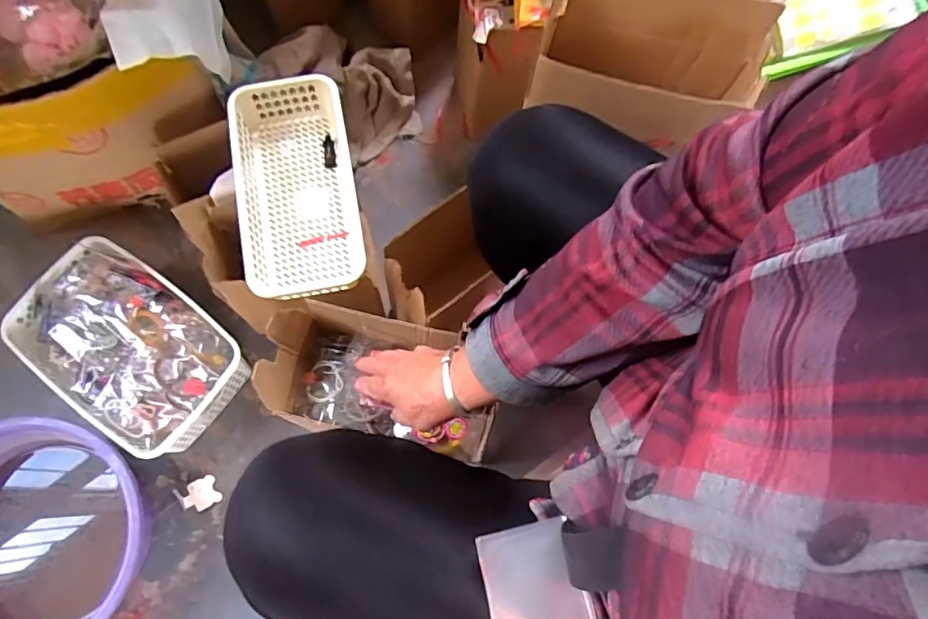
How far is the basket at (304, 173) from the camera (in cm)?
61.8
